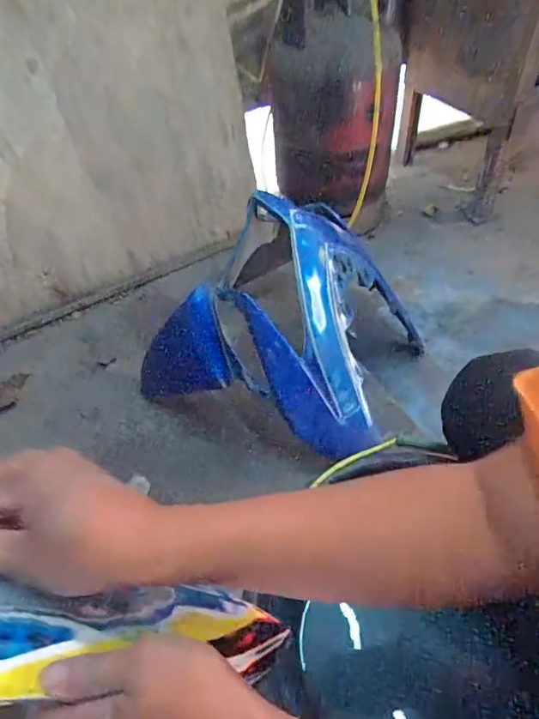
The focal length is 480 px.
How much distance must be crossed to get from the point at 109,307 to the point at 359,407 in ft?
2.606

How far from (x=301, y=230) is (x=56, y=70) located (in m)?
0.607

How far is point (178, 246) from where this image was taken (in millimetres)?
1306

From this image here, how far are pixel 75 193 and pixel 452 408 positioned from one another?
3.221ft

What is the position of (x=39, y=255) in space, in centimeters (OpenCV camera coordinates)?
(-55.0, -25.0, 115.3)

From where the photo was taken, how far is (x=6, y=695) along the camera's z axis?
27.5 cm

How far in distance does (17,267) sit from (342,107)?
0.848 metres

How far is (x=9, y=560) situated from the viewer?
0.279 meters

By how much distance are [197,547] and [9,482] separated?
0.399ft

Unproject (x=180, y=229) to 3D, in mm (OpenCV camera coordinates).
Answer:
(-233, -340, 1259)

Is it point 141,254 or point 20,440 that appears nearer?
point 20,440

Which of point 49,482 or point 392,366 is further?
point 392,366

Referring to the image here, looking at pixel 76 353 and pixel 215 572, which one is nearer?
pixel 215 572

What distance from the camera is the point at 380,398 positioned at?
99.6cm

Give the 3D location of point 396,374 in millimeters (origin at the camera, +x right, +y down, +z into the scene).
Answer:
(262, 31, 991)

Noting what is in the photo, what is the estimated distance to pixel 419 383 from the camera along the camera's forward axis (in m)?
1.001

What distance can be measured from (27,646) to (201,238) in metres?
1.124

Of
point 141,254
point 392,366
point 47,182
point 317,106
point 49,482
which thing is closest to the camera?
point 49,482

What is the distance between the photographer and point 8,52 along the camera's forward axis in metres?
0.877

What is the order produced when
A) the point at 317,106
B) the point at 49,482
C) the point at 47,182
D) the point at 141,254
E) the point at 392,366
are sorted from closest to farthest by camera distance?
the point at 49,482, the point at 317,106, the point at 392,366, the point at 47,182, the point at 141,254

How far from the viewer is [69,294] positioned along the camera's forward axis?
1225 millimetres

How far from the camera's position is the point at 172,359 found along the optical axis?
0.789 m

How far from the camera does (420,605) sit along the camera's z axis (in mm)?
322
